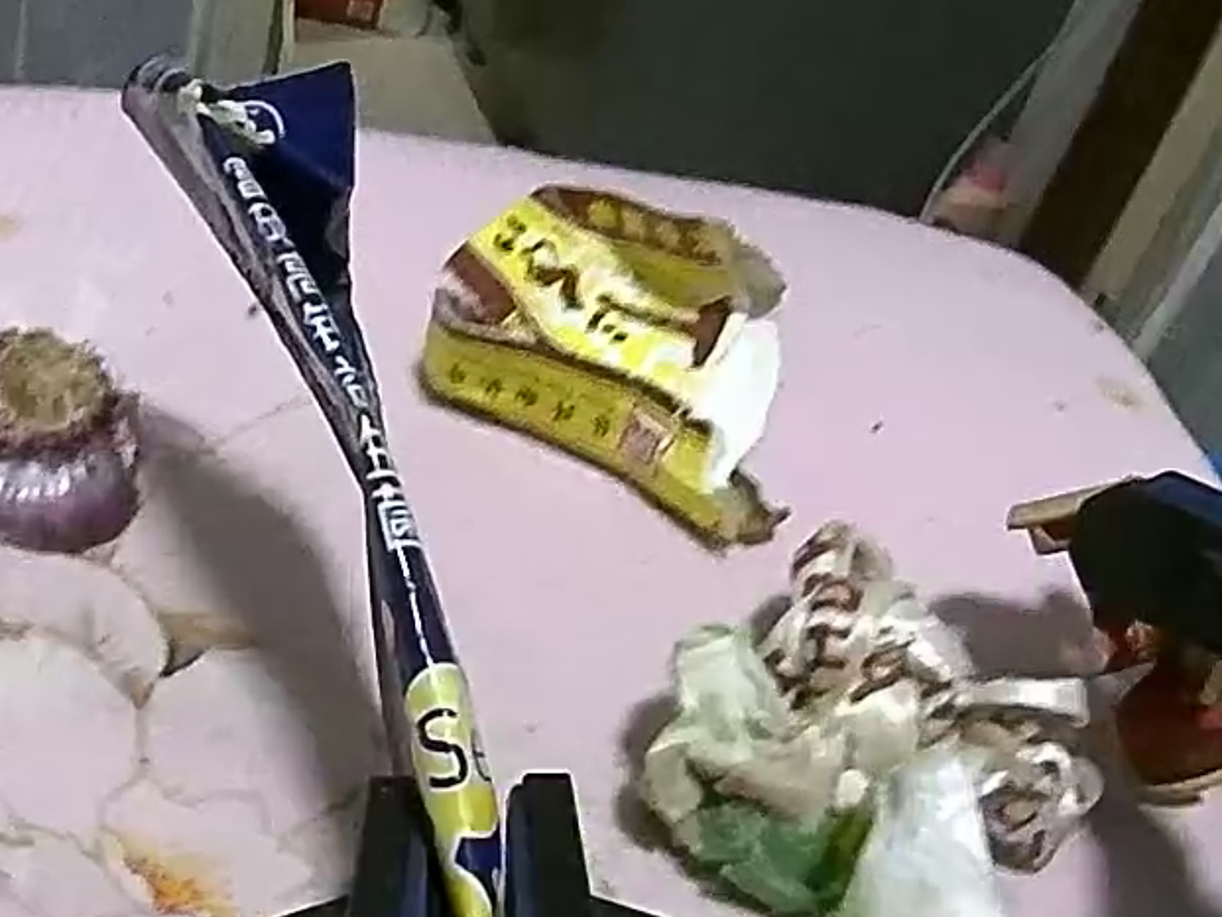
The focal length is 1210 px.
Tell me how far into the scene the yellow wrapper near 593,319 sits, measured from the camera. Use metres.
I'd say 0.225 metres.
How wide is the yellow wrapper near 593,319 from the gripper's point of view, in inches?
roughly 2.5 inches
